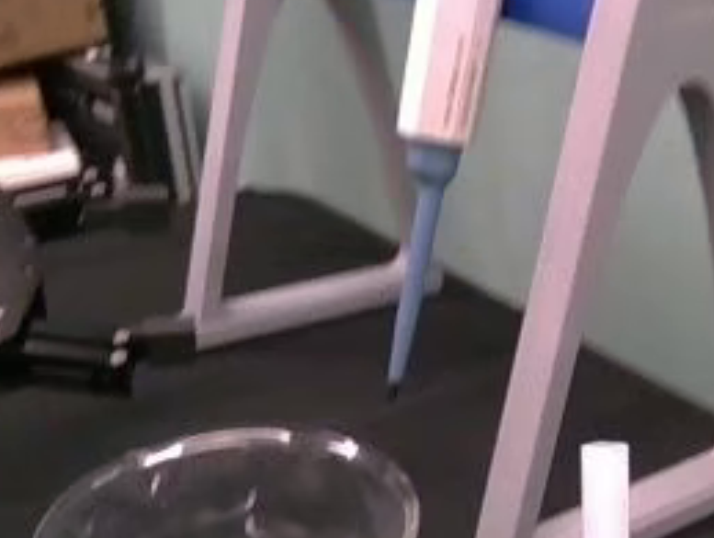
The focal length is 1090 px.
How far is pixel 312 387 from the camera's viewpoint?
1.945ft

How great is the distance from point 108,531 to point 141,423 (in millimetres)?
274

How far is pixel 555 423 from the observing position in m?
0.39

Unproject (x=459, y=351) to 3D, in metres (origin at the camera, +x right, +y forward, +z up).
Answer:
(0.058, 0.618, -0.047)

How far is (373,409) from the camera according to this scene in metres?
0.56

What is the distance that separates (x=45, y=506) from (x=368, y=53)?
0.971 ft

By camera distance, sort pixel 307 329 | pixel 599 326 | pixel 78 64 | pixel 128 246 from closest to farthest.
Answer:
pixel 307 329 < pixel 128 246 < pixel 599 326 < pixel 78 64

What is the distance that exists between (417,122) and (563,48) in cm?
59.6

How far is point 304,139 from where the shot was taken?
4.999 feet

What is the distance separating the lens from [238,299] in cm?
66.3

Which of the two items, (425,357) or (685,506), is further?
(425,357)

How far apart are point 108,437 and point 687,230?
0.53 metres

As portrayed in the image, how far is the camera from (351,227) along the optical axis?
2.702ft

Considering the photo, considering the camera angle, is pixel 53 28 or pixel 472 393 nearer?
pixel 472 393

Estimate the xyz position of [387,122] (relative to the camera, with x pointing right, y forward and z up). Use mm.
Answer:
(20, 659, 84)

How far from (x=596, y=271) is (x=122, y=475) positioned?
0.17m

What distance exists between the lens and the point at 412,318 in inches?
17.78

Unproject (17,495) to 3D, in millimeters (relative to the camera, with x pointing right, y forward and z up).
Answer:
(-152, 513, -104)

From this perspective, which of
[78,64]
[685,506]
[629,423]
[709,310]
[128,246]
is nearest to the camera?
[685,506]

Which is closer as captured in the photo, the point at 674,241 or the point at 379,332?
the point at 379,332

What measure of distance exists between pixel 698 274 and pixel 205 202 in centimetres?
44.9

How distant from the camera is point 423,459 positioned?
51.7 centimetres

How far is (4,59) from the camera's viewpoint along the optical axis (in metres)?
1.85
